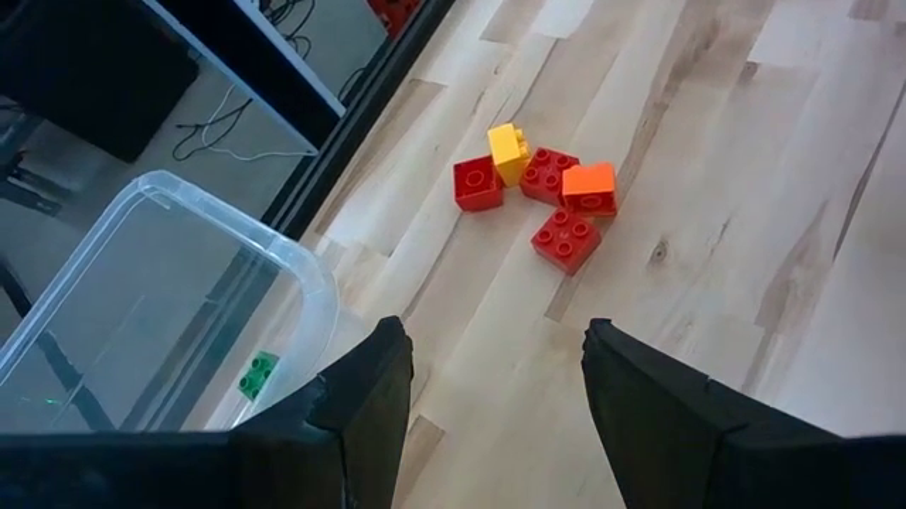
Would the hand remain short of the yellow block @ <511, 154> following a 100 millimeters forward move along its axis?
yes

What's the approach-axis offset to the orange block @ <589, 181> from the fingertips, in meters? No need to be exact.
around 0.19 meters

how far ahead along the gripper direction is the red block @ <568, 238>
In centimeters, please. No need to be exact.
around 18 centimeters

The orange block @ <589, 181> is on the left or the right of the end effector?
right

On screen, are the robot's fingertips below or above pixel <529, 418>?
above

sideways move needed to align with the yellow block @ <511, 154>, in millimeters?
27 millimeters right

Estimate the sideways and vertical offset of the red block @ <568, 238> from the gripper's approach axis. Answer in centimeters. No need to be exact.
6 centimeters right / 3 centimeters down

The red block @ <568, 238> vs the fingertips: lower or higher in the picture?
higher

